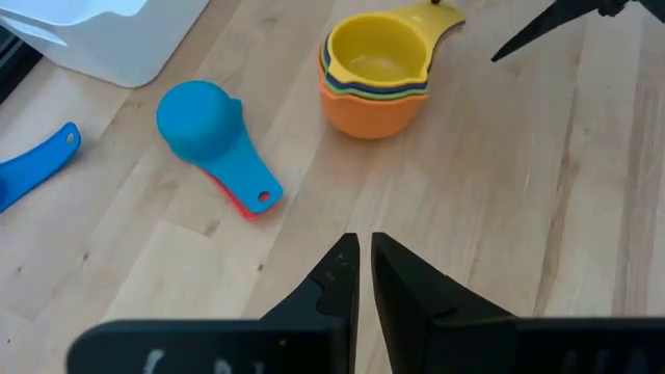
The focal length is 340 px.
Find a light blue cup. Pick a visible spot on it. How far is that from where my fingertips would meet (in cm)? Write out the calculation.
Where the fingertips would meet: pixel (366, 248), depth ≈ 11.0 cm
Light blue cup: pixel (202, 129), depth ≈ 25.4 cm
Ahead = object depth - fingertip depth = 25.4 - 11.0 = 14.4 cm
Right of the fingertips ≈ -11.1 cm
Down from the fingertips ≈ -6.5 cm
Distance = √(ahead² + right² + down²) = √(14.4² + (-11.1)² + (-6.5)²) = 19.3 cm
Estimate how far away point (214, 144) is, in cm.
26.4
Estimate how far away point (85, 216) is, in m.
0.268
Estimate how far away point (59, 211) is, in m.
0.271
